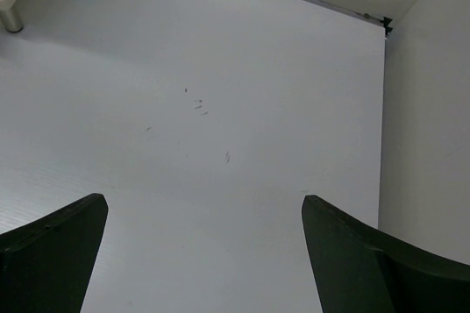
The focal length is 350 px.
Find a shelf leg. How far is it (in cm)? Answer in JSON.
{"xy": [10, 18], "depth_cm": 48.2}
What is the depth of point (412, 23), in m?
0.61
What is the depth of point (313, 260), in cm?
13.2
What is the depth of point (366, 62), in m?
0.62
